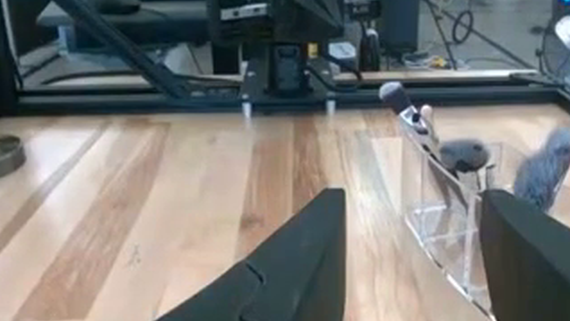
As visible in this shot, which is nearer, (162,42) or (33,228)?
(33,228)

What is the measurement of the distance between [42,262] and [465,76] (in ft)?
1.97

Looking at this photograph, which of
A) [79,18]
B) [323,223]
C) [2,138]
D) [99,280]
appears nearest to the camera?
[323,223]

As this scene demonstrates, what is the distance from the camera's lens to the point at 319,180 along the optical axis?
56.2 centimetres

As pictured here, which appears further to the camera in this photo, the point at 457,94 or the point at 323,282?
the point at 457,94

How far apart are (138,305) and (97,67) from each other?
580 mm

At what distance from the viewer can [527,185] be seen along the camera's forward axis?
0.36 m

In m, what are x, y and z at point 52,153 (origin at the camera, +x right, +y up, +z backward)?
(-0.242, 0.009, -0.649)

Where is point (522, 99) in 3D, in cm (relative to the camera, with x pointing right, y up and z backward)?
(32.0, 8.1, -74.6)

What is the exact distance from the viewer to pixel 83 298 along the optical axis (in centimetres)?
41.2

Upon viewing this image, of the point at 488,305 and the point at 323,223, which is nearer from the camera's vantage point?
the point at 323,223

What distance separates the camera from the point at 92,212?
523 millimetres

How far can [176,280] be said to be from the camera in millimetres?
425

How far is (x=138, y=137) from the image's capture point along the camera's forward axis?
2.246ft

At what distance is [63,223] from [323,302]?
0.47 metres

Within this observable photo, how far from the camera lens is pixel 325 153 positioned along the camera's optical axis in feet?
2.04

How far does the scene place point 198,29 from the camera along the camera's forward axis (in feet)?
3.60

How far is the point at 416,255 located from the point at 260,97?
0.36 metres

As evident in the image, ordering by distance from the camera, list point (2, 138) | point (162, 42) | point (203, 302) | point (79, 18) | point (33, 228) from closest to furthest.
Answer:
point (203, 302) < point (33, 228) < point (2, 138) < point (79, 18) < point (162, 42)

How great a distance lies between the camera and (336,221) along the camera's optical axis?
90 millimetres

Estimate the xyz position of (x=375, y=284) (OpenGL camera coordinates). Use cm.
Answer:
(6.4, -8.5, -40.8)

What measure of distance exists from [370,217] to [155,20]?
28.25 inches

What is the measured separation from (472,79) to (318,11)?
14.25 inches
